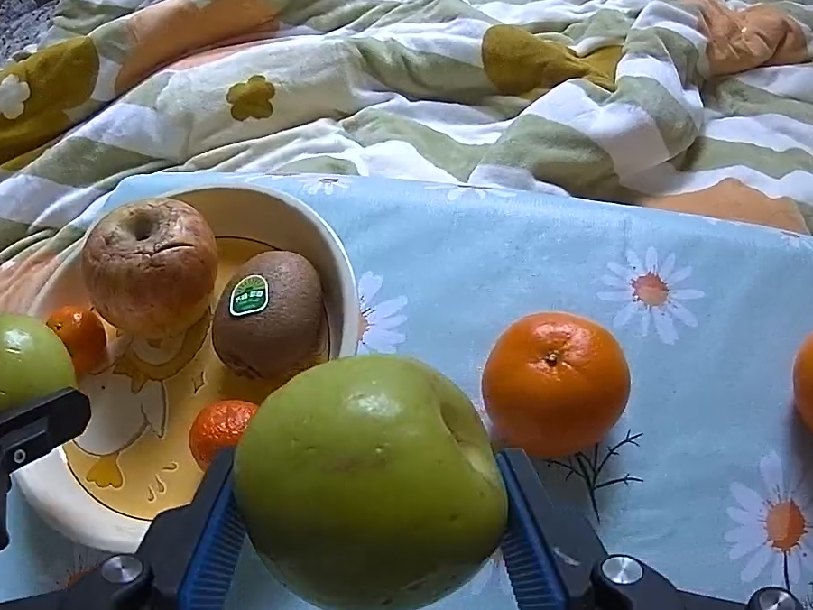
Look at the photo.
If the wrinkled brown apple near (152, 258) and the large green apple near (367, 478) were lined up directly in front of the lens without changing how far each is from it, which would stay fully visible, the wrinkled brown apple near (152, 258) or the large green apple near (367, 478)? the large green apple
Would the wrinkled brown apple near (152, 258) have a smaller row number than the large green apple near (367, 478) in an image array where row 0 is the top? yes
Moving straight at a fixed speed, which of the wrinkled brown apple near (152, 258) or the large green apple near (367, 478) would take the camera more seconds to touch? the wrinkled brown apple
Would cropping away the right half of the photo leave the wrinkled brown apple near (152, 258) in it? yes
